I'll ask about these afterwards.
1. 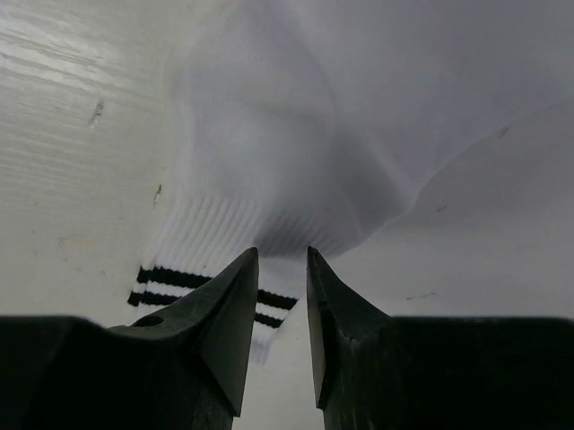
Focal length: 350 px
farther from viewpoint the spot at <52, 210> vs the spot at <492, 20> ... the spot at <52, 210>
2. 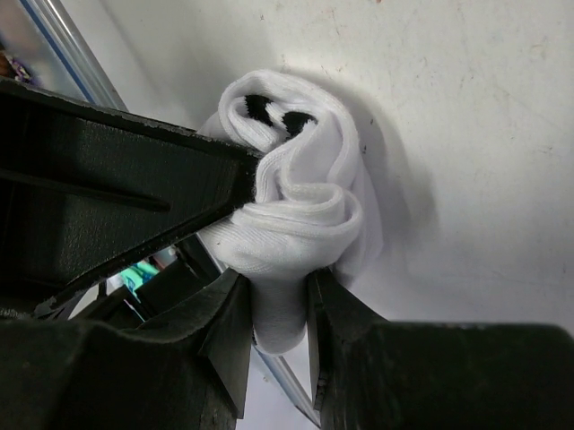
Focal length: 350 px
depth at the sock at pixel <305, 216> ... 10.4 centimetres
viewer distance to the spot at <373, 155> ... 9.9 centimetres
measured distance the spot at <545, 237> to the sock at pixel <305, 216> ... 5.9 centimetres
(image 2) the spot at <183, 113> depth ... 18.2 centimetres
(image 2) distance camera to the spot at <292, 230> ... 10.6 centimetres
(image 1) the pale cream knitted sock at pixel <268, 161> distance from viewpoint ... 13.0 centimetres
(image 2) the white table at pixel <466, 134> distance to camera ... 7.5 centimetres
